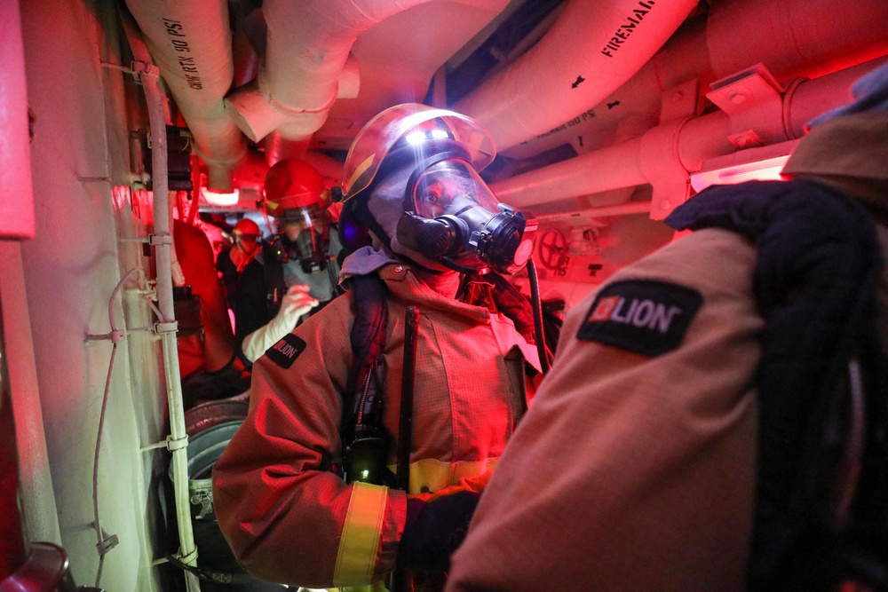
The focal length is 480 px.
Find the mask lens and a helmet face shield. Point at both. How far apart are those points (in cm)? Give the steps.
Mask lens: pixel (450, 190), depth: about 77.3 cm
Helmet face shield: pixel (408, 133), depth: about 82.9 cm
Difference across the image: about 13.3 cm
Depth difference = 82.9 - 77.3 = 5.6 cm
Total distance = sqrt(difference across the image^2 + depth difference^2) = sqrt(13.3^2 + 5.6^2) = 14.4 cm
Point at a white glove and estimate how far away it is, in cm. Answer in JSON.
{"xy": [280, 321], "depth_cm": 137.1}
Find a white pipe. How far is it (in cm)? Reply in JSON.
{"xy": [602, 211], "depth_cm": 117.2}
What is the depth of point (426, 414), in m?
0.661
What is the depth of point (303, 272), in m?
1.568
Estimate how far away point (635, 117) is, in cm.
107.3
